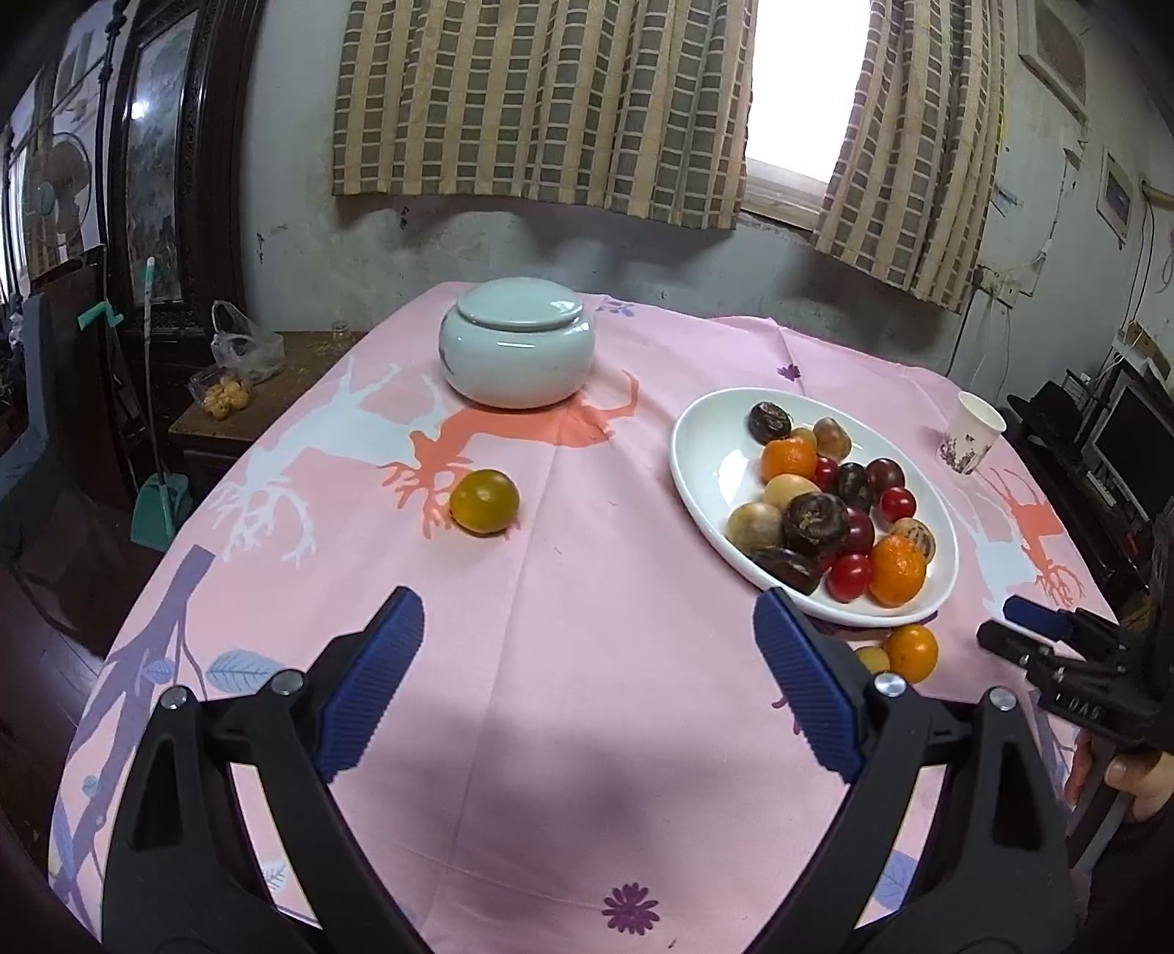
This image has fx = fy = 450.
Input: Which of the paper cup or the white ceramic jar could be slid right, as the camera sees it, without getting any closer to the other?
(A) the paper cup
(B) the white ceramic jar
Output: A
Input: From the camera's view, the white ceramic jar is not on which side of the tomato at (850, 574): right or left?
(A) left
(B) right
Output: B
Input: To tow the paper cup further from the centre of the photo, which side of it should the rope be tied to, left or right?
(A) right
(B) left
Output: A
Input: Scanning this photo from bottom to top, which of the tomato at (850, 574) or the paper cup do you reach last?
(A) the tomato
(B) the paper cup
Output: B
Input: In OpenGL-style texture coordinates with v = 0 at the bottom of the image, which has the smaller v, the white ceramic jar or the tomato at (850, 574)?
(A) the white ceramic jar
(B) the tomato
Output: B
